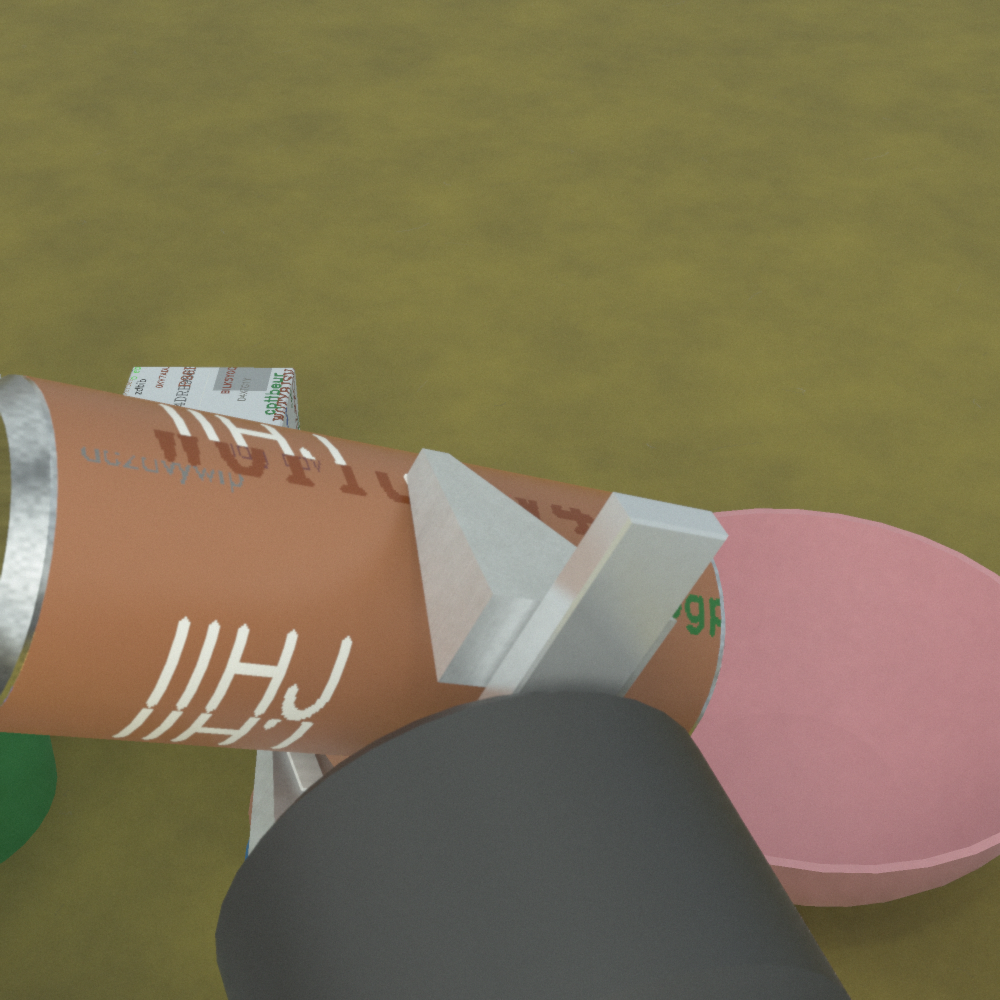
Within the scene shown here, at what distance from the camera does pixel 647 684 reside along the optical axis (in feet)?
0.932

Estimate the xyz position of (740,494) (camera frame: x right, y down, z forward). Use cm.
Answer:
(10.2, -0.2, 69.3)

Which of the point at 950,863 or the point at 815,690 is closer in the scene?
the point at 950,863

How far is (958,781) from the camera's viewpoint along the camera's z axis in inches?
21.23

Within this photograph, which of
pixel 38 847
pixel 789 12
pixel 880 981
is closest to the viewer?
pixel 880 981

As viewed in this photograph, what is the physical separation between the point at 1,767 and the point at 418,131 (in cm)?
59.7

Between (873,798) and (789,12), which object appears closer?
(873,798)

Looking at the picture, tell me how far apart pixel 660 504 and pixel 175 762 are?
0.383m

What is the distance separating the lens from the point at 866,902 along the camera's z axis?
1.551 feet

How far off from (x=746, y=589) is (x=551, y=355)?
0.231 m

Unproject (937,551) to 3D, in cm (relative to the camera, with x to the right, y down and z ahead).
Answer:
(15.3, 1.8, 56.9)

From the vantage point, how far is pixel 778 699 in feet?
1.907

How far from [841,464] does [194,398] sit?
0.283m

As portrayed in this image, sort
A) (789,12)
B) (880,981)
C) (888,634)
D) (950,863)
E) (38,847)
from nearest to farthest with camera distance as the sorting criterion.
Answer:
(950,863) → (880,981) → (38,847) → (888,634) → (789,12)

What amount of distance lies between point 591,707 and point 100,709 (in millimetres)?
73

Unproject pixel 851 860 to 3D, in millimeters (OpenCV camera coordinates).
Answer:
(112, 115, 521)

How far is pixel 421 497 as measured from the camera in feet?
0.833

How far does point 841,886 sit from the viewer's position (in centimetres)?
45.6

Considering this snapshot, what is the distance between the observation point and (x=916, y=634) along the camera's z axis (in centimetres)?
57.5

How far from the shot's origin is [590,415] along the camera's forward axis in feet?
2.440

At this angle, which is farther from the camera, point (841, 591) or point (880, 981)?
point (841, 591)

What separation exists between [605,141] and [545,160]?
47 mm

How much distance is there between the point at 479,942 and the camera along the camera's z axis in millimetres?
188
